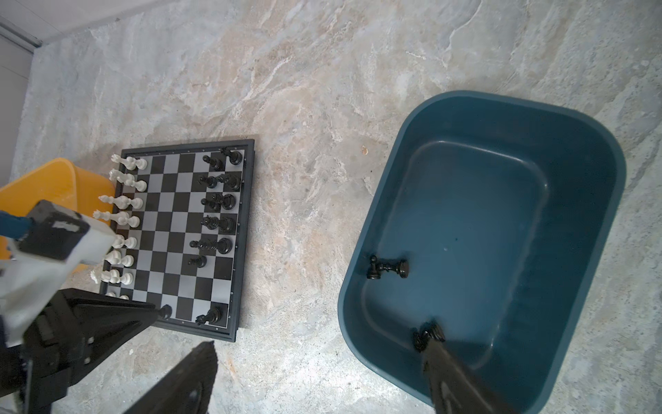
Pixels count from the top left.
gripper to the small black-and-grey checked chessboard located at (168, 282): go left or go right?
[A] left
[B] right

A

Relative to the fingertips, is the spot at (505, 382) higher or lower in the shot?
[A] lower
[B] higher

A

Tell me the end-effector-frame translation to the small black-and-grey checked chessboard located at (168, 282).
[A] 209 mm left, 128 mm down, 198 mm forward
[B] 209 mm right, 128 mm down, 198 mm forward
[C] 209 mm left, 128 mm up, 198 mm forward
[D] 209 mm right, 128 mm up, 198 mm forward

A

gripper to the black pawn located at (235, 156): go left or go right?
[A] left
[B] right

A

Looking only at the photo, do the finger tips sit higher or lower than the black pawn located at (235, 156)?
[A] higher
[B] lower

B

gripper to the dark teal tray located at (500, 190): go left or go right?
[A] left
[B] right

B

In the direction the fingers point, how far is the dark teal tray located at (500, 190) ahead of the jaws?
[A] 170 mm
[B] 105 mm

A

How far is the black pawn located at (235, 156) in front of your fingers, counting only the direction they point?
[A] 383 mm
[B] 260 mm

B

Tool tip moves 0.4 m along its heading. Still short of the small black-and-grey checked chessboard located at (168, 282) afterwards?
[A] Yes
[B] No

B

